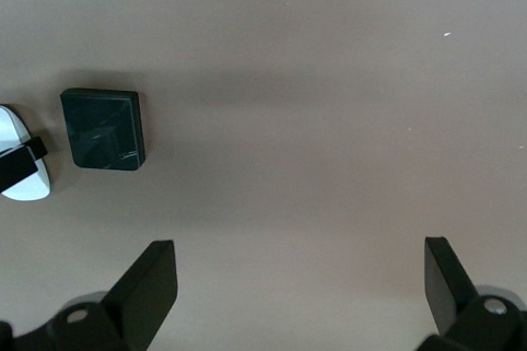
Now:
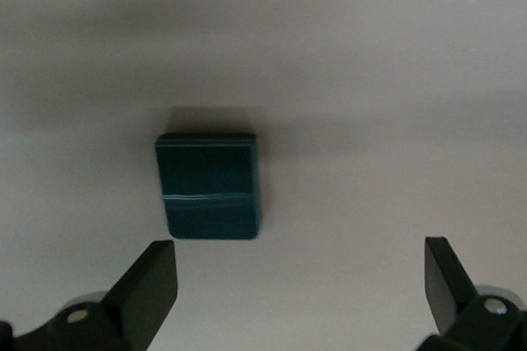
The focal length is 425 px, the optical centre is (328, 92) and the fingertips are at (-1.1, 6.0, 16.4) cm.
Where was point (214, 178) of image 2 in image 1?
[106, 123]
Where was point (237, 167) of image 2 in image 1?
[122, 115]
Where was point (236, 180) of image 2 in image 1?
[122, 125]
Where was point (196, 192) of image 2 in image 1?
[94, 134]
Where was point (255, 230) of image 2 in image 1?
[137, 163]
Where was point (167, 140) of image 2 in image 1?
[71, 92]
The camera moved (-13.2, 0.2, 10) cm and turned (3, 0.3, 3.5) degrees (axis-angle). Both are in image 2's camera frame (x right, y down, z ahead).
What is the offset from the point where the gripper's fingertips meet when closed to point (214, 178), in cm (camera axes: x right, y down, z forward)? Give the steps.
Same point in image 1: (106, 123)
Lens distortion: small
With the camera's turn undone = (106, 123) rotated by (-3, -0.3, -3.5) degrees = (105, 159)
Parallax in x = 105 − 214 = -109 px
Pixels from centre = 105 − 328 = -223 px
Depth = (focal length × move right − pixels from centre × move ahead) / parallax = (425 × (-13.2) − (-223) × 10) / (-109) = (-5610 − (-2230)) / (-109) = -3380 / (-109) = 31.0 cm
Right of the camera = (x − centre x) × depth / focal length = (214 − 328) × 31.0 / 425 = -8.3 cm
Down from the camera = (y − centre y) × depth / focal length = (178 − 92) × 31.0 / 425 = 6.3 cm
Offset = (right, down, depth) − fingertips = (-8.3, 6.3, 31.0) − (-1.1, 6.0, 16.4) = (-7.2, 0.3, 14.6) cm
Would closing now pinch that exact spot? no
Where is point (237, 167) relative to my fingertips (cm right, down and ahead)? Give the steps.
Same point in image 1: (122, 115)
Lens distortion: small
With the camera's turn undone = (122, 115) rotated by (-3, -0.3, -3.5) degrees = (121, 150)
Parallax in x = 121 − 237 = -116 px
Pixels from centre = 121 − 328 = -207 px
Depth = (focal length × move right − pixels from centre × move ahead) / parallax = (425 × (-13.2) − (-207) × 10) / (-116) = (-5610 − (-2070)) / (-116) = -3540 / (-116) = 30.5 cm
Right of the camera = (x − centre x) × depth / focal length = (237 − 328) × 30.5 / 425 = -6.5 cm
Down from the camera = (y − centre y) × depth / focal length = (167 − 92) × 30.5 / 425 = 5.4 cm
Offset = (right, down, depth) − fingertips = (-6.5, 5.4, 30.5) − (-1.1, 6.0, 16.4) = (-5.4, -0.6, 14.1) cm
Would closing now pinch that exact spot? no
